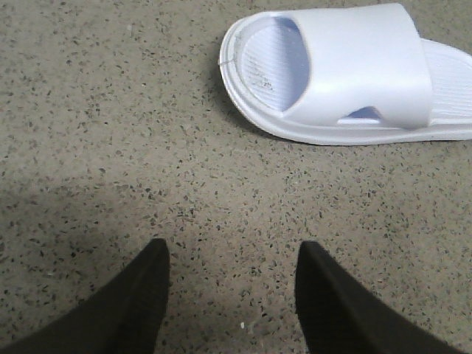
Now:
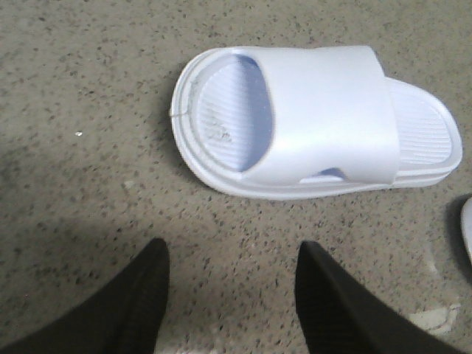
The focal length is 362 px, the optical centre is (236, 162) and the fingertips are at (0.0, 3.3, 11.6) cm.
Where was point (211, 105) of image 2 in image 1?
[254, 59]
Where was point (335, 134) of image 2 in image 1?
[368, 75]
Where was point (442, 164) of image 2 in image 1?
out of view
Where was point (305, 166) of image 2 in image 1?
[341, 103]
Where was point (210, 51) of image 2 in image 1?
[251, 16]
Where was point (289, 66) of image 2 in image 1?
[323, 21]
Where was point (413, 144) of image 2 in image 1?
[450, 99]
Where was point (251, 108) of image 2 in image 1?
[290, 65]
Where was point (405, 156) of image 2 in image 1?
[442, 109]
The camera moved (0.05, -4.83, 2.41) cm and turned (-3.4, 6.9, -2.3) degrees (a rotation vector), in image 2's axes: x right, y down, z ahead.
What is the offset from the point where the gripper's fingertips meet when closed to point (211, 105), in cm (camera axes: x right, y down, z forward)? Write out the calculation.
Same point in image 1: (254, 59)
Lens distortion: small
Corrected for the turn = (254, 59) rotated by (3.4, -6.9, 2.3) degrees = (215, 35)
Shift in y = 35 - 105 = -70 px
Pixels from centre = 35 - 162 = -127 px
Depth = (focal length * move down - pixels from centre * move ahead) / shift = (362 * (-4.83) - (-127) * 2.41) / (-70) = (-1748.46 - (-306.07)) / (-70) = -1442.39 / (-70) = 20.6 cm
Right of the camera = (x - centre x) * depth / focal length = (211 - 236) * 20.6 / 362 = -1.4 cm
Down from the camera = (y - centre y) * depth / focal length = (105 - 162) * 20.6 / 362 = -3.2 cm
From the fingertips = (right, down, depth) - fingertips = (-1.4, -3.2, 20.6) - (0.0, 3.3, 11.6) = (-1.4, -6.5, 9.0) cm
If I closed now, would that point be between the fingertips? no
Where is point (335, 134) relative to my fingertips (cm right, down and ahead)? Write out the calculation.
Same point in image 1: (368, 75)
Lens distortion: small
Corrected for the turn = (368, 75) rotated by (3.4, -6.9, 2.3) degrees = (326, 60)
Shift in y = 60 - 134 = -74 px
Pixels from centre = 60 - 162 = -102 px
Depth = (focal length * move down - pixels from centre * move ahead) / shift = (362 * (-4.83) - (-102) * 2.41) / (-74) = (-1748.46 - (-245.82)) / (-74) = -1502.64 / (-74) = 20.3 cm
Right of the camera = (x - centre x) * depth / focal length = (335 - 236) * 20.3 / 362 = 5.6 cm
Down from the camera = (y - centre y) * depth / focal length = (134 - 162) * 20.3 / 362 = -1.6 cm
From the fingertips = (right, down, depth) - fingertips = (5.6, -1.6, 20.3) - (0.0, 3.3, 11.6) = (5.6, -4.9, 8.7) cm
If I closed now, would that point be between the fingertips? no
